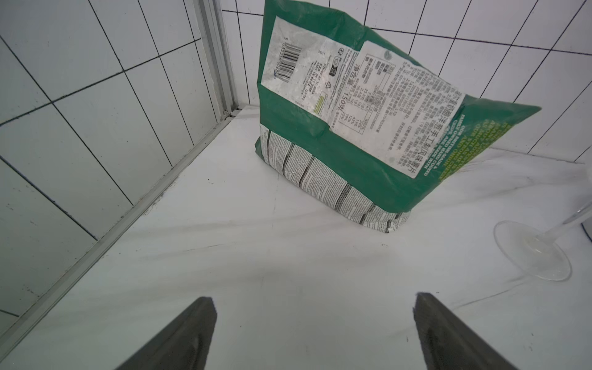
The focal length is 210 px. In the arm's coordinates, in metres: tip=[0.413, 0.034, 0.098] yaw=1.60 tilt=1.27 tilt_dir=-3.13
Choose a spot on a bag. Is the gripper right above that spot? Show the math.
Bag: pixel (371, 129)
Spot straight below the gripper: (297, 345)
Gap right in the image ≈ 0.056 m
Gap up in the image ≈ 0.128 m
Image right, in the arm's axes = (cos(yaw), sin(yaw)) = (cos(1.60), sin(1.60)) = (-0.029, 1.000)
Image up, in the arm's axes = (-sin(yaw), cos(yaw)) = (-1.000, -0.029)
Move = gap right × image right + gap up × image up = 0.056 × (-0.029, 1.000) + 0.128 × (-1.000, -0.029) = (-0.130, 0.052) m
Goal = tip + move = (0.413, 0.034) + (-0.130, 0.052) = (0.283, 0.086) m
Distance to move = √((-0.130)² + 0.052²) = 0.140 m
Lined up (within 0.02 m)? 0.140 ≥ 0.02, so no
